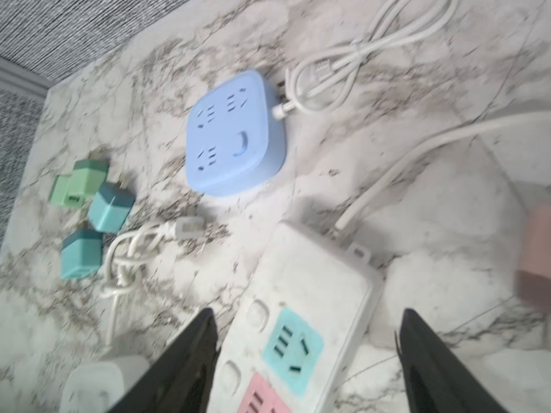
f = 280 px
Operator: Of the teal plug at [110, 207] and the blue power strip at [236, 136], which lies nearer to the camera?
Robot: The blue power strip
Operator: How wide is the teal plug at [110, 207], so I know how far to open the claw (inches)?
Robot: ~1.8 inches
